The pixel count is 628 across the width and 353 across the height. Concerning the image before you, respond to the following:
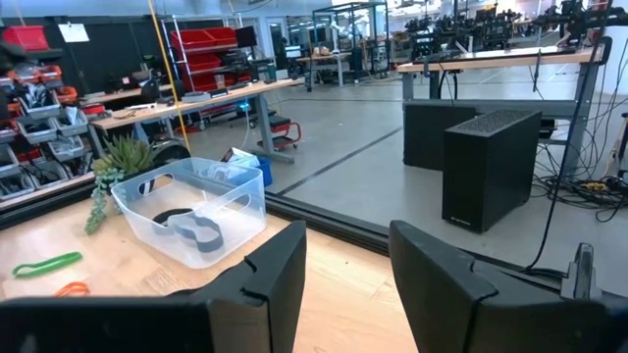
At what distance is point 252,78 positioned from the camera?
127.41 inches

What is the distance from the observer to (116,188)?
0.44 meters

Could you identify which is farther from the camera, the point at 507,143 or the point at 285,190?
the point at 285,190

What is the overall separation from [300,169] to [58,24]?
10.267 feet

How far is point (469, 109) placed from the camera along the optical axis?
2125mm

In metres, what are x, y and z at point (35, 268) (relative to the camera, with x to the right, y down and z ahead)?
(-0.376, 0.121, 0.423)

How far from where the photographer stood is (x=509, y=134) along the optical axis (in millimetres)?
1590

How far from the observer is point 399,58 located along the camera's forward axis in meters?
4.90

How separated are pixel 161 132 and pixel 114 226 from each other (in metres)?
3.35

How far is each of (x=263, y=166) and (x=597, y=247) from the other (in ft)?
7.00

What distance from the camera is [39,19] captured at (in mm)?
3460

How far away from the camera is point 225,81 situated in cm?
325.5

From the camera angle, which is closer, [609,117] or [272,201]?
[272,201]

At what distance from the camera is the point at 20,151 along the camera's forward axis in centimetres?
178.9

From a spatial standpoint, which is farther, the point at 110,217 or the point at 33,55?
the point at 33,55

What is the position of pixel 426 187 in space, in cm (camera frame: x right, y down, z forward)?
(78.1, 6.7, 224.8)

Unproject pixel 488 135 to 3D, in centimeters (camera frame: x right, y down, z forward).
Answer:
(80.9, -20.0, 148.5)

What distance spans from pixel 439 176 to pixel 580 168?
90.8 cm

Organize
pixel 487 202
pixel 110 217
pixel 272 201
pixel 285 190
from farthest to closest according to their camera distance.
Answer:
pixel 285 190 → pixel 487 202 → pixel 110 217 → pixel 272 201

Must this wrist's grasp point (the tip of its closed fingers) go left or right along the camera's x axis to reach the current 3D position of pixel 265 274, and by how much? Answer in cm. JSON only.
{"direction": "left", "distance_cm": 2.1}

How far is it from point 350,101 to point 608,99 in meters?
3.08

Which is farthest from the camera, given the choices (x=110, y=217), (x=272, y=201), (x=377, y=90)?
(x=377, y=90)

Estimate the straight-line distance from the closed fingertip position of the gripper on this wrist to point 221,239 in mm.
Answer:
296

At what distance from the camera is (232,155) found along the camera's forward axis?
2.65 meters

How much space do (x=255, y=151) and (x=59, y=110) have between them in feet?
5.55

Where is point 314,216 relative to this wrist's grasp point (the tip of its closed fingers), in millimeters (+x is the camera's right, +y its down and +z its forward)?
(-13, 33, 324)

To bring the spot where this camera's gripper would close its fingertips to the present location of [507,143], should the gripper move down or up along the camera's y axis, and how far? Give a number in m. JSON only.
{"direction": "up", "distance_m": 0.194}
